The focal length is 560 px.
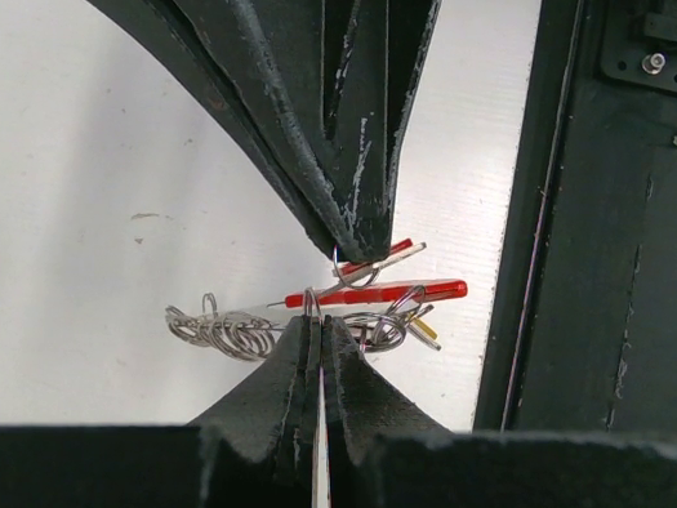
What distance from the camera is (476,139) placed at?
0.375 metres

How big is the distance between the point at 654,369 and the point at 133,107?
384 mm

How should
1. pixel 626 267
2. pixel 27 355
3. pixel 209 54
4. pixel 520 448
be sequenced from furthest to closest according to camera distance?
pixel 626 267, pixel 27 355, pixel 209 54, pixel 520 448

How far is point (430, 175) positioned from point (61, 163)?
24.1cm

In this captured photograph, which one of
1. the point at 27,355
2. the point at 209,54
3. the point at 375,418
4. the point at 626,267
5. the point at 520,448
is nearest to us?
the point at 520,448

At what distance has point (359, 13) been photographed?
0.433 ft

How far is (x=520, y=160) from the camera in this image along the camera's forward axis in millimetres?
384

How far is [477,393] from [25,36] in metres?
0.378

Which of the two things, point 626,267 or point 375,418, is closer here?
point 375,418

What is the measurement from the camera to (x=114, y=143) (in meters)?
0.362

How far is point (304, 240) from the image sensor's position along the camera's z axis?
36.4 centimetres

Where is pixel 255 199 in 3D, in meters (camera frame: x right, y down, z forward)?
(-0.054, -0.035, 0.364)

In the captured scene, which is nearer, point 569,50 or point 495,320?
point 495,320

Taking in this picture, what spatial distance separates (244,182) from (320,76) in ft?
0.811

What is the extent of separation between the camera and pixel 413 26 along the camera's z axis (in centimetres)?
13.3

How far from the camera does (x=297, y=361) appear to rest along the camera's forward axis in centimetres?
10.6

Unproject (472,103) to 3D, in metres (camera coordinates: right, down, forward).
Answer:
(0.089, -0.100, 0.376)

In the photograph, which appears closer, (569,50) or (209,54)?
(209,54)

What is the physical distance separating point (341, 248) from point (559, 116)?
0.308 m

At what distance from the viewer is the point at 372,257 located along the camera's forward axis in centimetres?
14.2

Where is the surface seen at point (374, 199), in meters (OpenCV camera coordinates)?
(0.009, -0.014, 0.139)

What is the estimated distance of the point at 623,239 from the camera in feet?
1.235

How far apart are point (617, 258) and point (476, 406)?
13.7 cm
